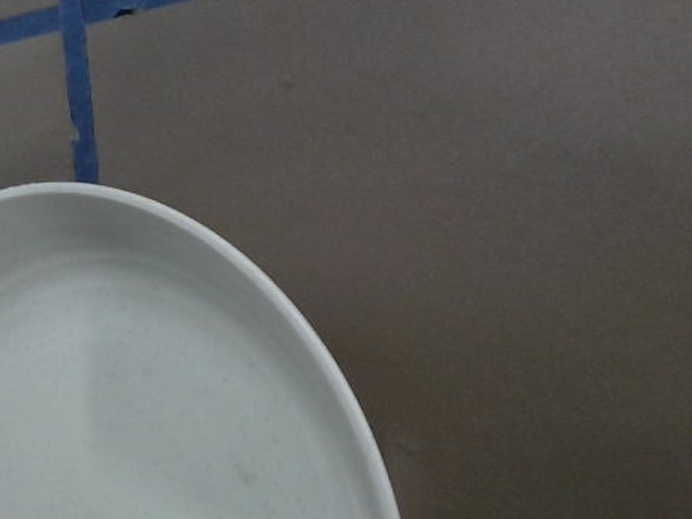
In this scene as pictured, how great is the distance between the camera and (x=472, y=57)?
218 millimetres

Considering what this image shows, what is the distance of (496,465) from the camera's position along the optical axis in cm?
21.5

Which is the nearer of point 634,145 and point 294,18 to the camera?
point 634,145

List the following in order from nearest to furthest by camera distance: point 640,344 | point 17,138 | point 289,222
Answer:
1. point 640,344
2. point 289,222
3. point 17,138

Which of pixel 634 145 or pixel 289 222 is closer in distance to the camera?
pixel 634 145

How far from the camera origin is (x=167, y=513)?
0.669 feet

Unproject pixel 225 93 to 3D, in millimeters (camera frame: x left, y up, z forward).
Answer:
(42, 58, 239)

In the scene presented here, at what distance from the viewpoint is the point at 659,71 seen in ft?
0.672

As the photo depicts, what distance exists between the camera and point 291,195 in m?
0.232

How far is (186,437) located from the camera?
20.4cm

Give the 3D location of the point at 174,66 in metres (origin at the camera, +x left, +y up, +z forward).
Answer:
(0.061, 0.068, 0.243)

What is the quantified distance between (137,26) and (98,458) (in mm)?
149

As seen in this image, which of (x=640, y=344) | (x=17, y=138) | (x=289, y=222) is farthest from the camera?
(x=17, y=138)

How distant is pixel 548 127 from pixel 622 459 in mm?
102

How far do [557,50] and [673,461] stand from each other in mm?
127

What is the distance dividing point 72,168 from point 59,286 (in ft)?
0.191

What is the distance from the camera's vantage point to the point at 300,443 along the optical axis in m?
0.201

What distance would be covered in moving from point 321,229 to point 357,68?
55 mm

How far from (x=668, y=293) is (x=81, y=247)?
17.5cm

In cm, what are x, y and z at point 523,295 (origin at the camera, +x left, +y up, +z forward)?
(-5.5, -1.1, 21.4)

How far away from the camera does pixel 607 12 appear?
0.209m

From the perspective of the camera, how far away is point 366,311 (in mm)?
225

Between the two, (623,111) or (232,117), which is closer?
(623,111)
